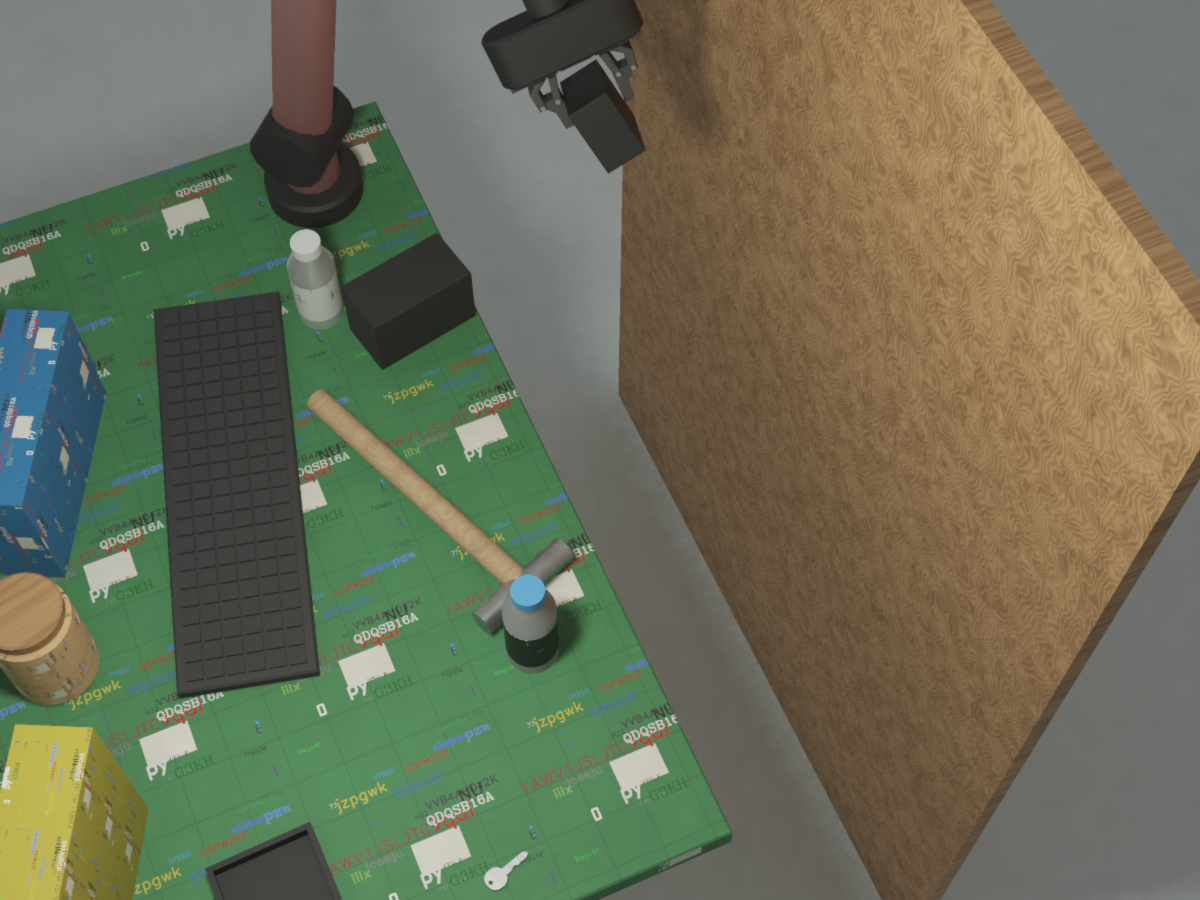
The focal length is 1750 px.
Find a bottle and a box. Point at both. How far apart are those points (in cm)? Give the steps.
Bottle: at (314, 281), depth ≈ 174.6 cm
Box: at (409, 300), depth ≈ 174.2 cm
Difference in the image plane ≈ 9.7 cm
Depth difference = 174.6 − 174.2 = 0.4 cm
Total distance = √(difference in the image plane² + depth difference²) = √(9.7² + 0.4²) = 9.7 cm
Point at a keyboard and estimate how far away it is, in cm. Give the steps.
Pixel: (233, 498)
Opposite edges: (165, 501), (299, 487)
Apparent size = √((299 − 165)² + (501 − 487)²) = 135 px
Actual size ≈ 13.0 cm
Distance from the camera = focal length × actual size ÷ apparent size = 1750 × 13.0 ÷ 135 = 168.5 cm
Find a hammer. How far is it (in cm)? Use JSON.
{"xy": [442, 511], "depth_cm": 168.3}
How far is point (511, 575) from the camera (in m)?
1.650
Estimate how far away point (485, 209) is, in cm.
296.2
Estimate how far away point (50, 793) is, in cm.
136.0
